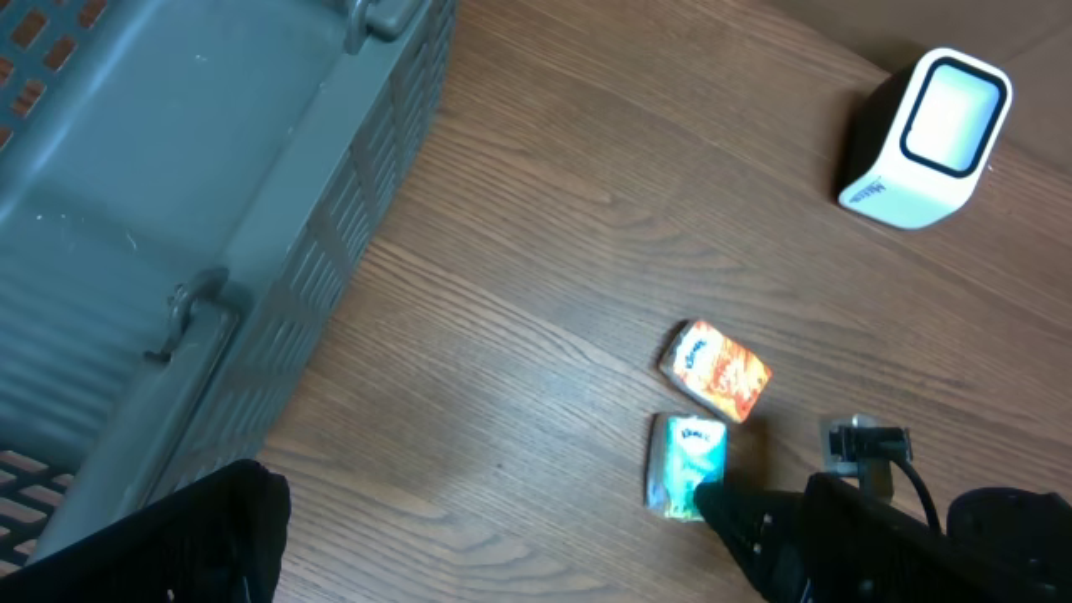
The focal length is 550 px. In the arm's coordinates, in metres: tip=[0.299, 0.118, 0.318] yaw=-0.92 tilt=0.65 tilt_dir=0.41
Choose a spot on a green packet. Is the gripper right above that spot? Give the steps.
Green packet: pixel (690, 438)
Where the gripper would land: (458, 422)
Error right in the picture: about 0.172 m
Error up in the picture: about -0.010 m
Picture right, in the arm's axes = (cos(yaw), sin(yaw)) = (cos(-0.92), sin(-0.92)) = (0.606, -0.796)
Picture up, in the arm's axes = (-sin(yaw), cos(yaw)) = (0.796, 0.606)
Move = error right * picture right + error up * picture up = 0.172 * (0.606, -0.796) + (-0.010) * (0.796, 0.606) = (0.096, -0.143) m
Goal = tip + move = (0.299, 0.118) + (0.096, -0.143) = (0.395, -0.025) m
Distance to move = sqrt(0.096^2 + (-0.143)^2) = 0.172 m
Lined up (within 0.02 m)? 0.172 >= 0.02, so no
